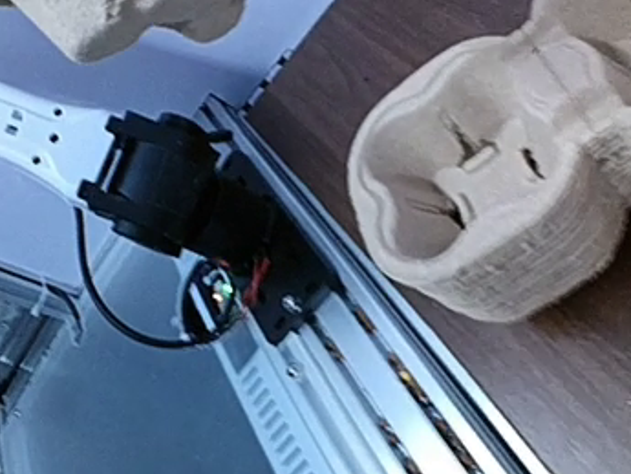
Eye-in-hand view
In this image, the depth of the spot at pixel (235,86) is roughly 65.1 cm.
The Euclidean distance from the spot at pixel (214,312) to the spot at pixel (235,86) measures 26.6 cm.
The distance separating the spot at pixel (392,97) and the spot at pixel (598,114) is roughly 10.5 cm.
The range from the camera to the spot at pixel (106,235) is 67.1 cm.
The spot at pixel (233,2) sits 15.8 cm from the camera.
